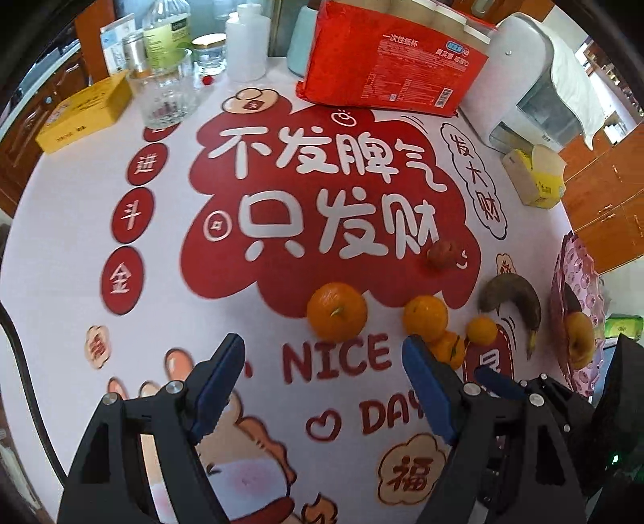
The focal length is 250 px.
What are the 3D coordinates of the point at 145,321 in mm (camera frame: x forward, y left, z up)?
(168, 148, -40)

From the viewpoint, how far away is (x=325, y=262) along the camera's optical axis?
0.704 feet

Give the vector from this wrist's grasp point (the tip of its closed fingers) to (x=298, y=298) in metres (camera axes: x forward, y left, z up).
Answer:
(0.071, 0.018, 0.015)

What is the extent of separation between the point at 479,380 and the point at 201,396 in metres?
0.210

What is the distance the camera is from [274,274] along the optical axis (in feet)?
0.666

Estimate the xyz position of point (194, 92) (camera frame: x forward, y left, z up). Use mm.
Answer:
(230, 167, 240)

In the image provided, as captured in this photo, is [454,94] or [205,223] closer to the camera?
[205,223]

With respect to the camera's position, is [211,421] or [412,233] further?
[412,233]

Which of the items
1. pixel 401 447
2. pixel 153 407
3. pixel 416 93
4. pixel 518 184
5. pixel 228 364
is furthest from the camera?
pixel 518 184

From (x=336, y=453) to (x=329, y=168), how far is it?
0.274m

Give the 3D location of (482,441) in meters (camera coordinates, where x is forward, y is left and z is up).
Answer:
(0.047, -0.047, -0.048)

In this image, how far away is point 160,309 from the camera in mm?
174

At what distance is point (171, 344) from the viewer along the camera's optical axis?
0.554 ft

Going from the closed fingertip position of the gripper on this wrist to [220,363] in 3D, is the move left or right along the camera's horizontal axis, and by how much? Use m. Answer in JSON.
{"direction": "left", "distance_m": 0.040}

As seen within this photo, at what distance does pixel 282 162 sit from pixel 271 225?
0.248ft

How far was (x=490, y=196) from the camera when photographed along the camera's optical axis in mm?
299

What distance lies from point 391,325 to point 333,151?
194 mm

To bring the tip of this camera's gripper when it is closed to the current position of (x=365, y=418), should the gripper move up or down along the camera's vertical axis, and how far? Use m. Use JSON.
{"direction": "down", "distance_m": 0.088}

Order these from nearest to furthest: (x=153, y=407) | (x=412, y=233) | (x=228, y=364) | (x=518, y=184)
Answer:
(x=153, y=407)
(x=228, y=364)
(x=412, y=233)
(x=518, y=184)

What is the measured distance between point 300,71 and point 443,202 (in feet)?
0.954

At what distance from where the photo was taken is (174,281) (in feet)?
0.602

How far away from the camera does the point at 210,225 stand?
8.01 inches

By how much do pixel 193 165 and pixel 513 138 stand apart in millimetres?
515

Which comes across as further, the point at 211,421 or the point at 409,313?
the point at 409,313

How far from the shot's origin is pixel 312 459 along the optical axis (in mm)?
163

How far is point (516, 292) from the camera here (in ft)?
0.735

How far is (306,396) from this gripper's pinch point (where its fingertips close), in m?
0.080
